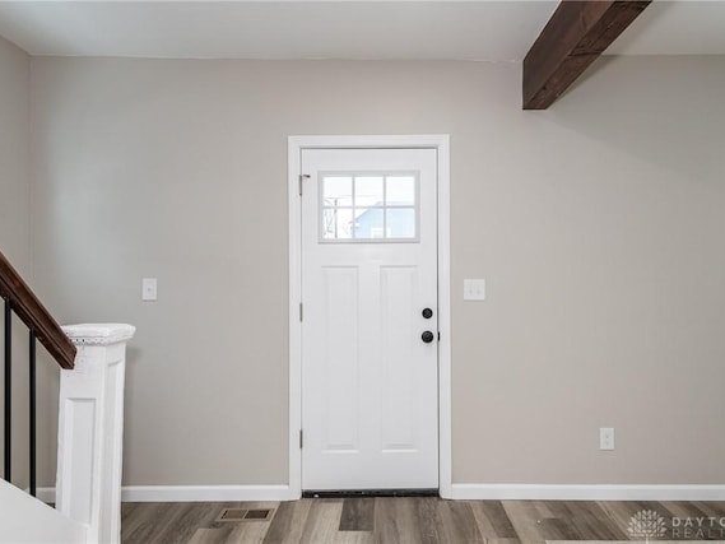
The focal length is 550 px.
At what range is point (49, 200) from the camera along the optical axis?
3059 millimetres

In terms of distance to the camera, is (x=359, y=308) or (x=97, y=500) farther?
(x=359, y=308)

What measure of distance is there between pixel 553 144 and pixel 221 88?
6.16 ft

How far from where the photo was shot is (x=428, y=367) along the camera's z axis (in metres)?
3.10

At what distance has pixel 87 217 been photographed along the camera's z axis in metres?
3.07

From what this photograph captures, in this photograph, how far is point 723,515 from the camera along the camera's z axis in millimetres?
2842

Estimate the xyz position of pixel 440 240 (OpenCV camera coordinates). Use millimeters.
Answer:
(435, -178, 3086)

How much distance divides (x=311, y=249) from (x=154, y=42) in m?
1.35

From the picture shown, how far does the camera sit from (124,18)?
2.61 meters

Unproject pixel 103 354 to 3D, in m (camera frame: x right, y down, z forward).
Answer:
(-0.85, 0.27, 1.81)

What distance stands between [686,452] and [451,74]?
2.46 meters

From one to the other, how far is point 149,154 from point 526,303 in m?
2.25

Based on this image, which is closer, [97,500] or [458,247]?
[97,500]

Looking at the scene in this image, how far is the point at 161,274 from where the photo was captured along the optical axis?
3061 millimetres

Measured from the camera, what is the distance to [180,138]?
307 cm

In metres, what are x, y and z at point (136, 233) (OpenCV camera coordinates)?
(-1.25, -0.21, 3.07)

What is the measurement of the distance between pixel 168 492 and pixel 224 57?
2423 millimetres

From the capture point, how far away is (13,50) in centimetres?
292

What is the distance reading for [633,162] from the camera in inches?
120

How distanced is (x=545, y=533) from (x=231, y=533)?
1.50 m

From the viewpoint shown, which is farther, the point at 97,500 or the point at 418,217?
the point at 418,217
